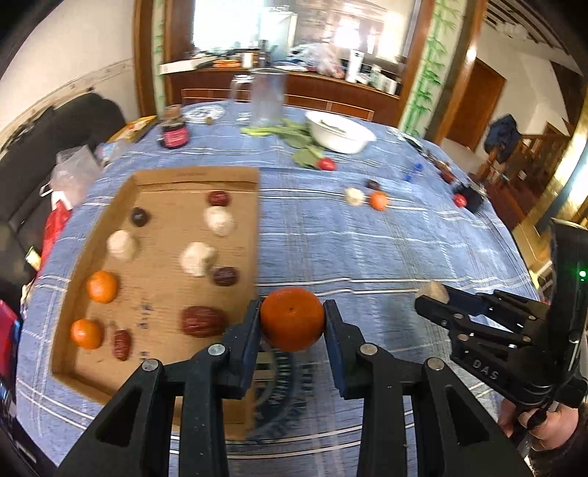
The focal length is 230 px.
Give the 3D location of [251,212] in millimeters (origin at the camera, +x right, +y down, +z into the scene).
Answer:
(-55, -45, 291)

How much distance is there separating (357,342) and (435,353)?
0.193m

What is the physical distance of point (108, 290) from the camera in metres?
0.174

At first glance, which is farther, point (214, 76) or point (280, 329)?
point (214, 76)

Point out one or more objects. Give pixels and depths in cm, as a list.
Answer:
- cardboard tray (162, 219): 26.4 cm
- orange tangerine (292, 323): 10.1 cm

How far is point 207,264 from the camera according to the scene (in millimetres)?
216

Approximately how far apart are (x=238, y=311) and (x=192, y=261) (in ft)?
0.218

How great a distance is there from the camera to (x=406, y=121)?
966mm

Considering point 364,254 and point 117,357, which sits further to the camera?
point 364,254

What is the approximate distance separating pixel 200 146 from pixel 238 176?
0.177 metres

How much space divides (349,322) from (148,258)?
233 millimetres

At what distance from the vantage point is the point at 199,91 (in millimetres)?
884

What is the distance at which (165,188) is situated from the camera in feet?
0.972

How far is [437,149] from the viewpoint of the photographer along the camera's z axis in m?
0.600

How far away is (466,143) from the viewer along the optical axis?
3408 mm

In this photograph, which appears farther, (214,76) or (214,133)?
(214,76)

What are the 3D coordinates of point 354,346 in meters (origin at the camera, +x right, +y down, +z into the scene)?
(0.024, 0.039, 0.081)

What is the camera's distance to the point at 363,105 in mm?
842
